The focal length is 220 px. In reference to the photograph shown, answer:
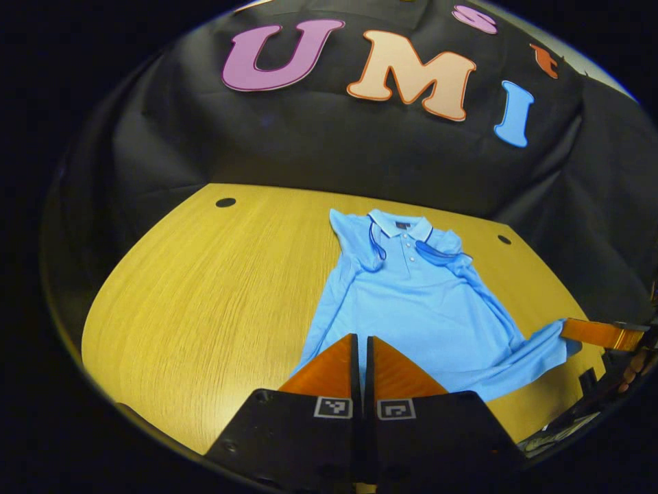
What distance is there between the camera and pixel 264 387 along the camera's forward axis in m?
0.187

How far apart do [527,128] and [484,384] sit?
2.585 ft

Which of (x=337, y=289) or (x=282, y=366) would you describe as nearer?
(x=282, y=366)

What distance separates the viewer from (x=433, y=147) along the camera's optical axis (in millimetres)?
485

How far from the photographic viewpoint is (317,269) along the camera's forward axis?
13.94 inches

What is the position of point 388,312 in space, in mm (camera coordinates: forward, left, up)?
(287, -82, -105)

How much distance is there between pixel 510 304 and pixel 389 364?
37.4cm

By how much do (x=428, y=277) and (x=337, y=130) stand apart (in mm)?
443

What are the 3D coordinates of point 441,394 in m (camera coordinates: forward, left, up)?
(0.065, -0.045, -0.074)

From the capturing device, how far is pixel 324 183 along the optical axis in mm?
588

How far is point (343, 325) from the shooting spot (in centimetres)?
26.6

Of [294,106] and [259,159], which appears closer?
[294,106]

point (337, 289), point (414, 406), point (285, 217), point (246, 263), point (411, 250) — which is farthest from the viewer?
point (285, 217)

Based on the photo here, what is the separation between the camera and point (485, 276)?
367 millimetres

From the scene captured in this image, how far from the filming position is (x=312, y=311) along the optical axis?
28.5 cm

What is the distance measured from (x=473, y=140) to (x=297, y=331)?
26.28 inches

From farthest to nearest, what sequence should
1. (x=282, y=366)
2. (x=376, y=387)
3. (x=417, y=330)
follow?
(x=417, y=330) → (x=282, y=366) → (x=376, y=387)

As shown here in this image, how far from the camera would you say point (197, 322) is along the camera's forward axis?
0.800 ft

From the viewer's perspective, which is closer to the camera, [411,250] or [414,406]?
[414,406]

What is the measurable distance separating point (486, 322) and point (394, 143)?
510 mm

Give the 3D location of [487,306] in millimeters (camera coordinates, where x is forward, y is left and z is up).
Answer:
(292, -268, -118)

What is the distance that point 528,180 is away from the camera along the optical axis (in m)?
0.493

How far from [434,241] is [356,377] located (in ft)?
1.430
